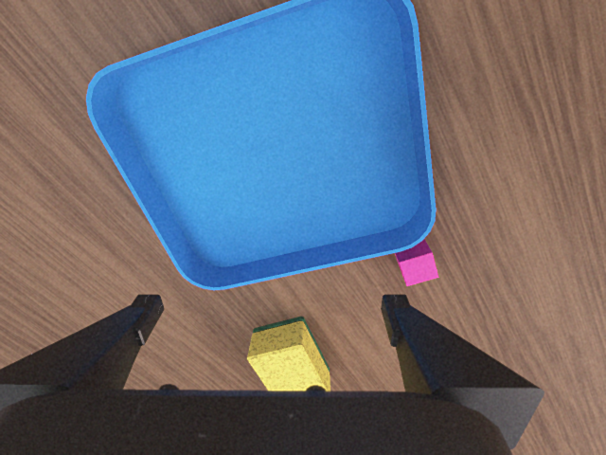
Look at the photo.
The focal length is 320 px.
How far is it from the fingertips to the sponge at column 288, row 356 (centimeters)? About 20.1 cm straight-line.
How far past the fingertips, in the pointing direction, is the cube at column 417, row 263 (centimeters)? The cube at column 417, row 263 is 12.1 cm ahead.
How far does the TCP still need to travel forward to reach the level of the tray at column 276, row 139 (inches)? Looks like 5.7 in.
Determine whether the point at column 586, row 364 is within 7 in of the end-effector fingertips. No
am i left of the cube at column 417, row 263 Yes
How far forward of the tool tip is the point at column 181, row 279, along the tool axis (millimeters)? Still 151 mm.
